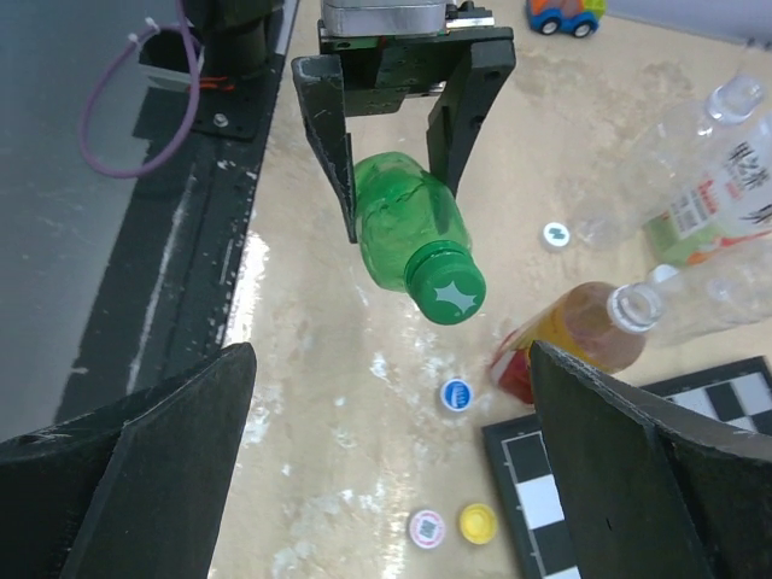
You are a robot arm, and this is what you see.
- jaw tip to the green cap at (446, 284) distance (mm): 52
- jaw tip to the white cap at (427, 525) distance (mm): 286
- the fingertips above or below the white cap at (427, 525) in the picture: above
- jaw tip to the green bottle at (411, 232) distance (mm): 85
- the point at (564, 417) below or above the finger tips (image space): below
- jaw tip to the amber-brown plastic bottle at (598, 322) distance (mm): 206
